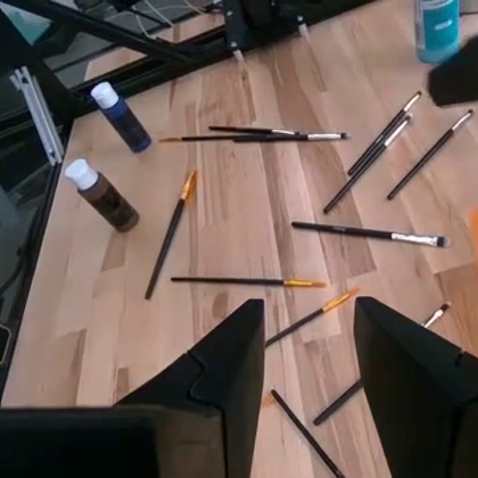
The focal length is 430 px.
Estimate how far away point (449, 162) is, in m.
0.43
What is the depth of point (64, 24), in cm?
62.0
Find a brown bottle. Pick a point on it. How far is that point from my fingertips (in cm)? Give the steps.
Where the fingertips would meet: at (317, 313), depth ≈ 10.9 cm
Brown bottle: at (97, 190), depth ≈ 46.7 cm
Ahead = object depth - fingertip depth = 46.7 - 10.9 = 35.8 cm
Right of the fingertips ≈ -20.3 cm
Down from the fingertips ≈ -7.1 cm
Straight-line distance = √(ahead² + right² + down²) = √(35.8² + (-20.3)² + (-7.1)²) = 41.8 cm
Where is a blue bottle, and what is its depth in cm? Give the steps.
Pixel: (114, 108)
Edge pixels: (97, 85), (145, 149)
Size in pixels = √((145 - 97)² + (149 - 85)²) = 80 px
Real size ≈ 10.3 cm
Depth = focal length × real size / size in pixels = 430 × 10.3 / 80 = 55.4 cm
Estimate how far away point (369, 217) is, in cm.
42.5
